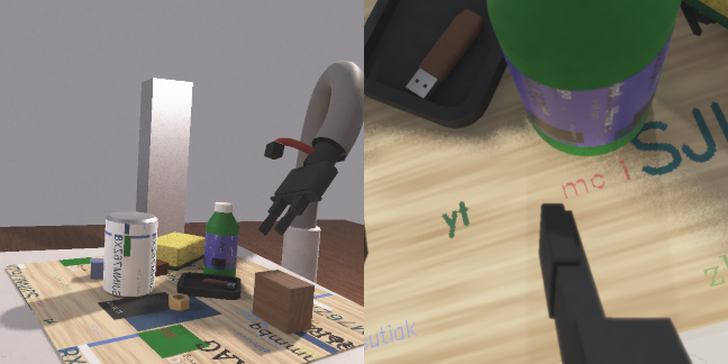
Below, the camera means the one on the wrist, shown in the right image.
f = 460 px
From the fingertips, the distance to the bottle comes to 6.2 cm.
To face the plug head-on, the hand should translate 1.1 cm to the left and 2.4 cm up.
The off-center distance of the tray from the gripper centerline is 2.7 cm to the left.
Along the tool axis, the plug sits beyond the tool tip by 11.6 cm.
